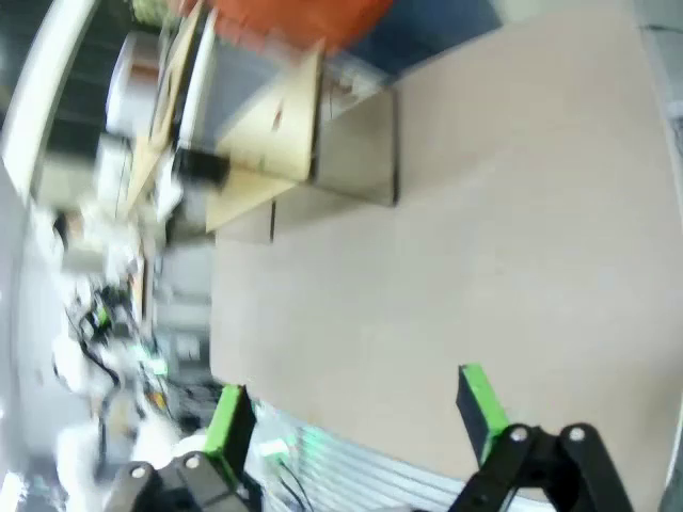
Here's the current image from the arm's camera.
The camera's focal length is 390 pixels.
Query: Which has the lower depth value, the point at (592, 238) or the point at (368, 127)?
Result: the point at (592, 238)
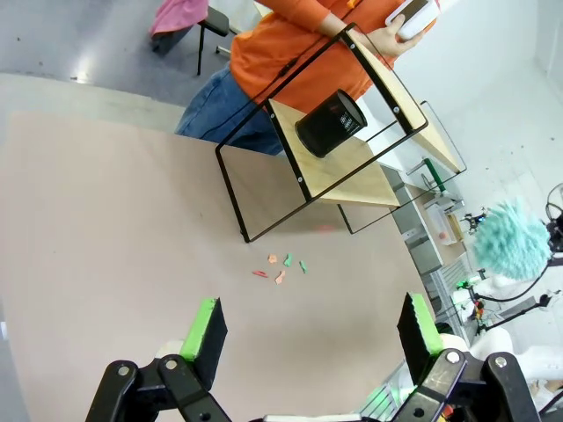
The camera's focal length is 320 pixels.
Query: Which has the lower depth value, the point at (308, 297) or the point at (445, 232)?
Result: the point at (308, 297)
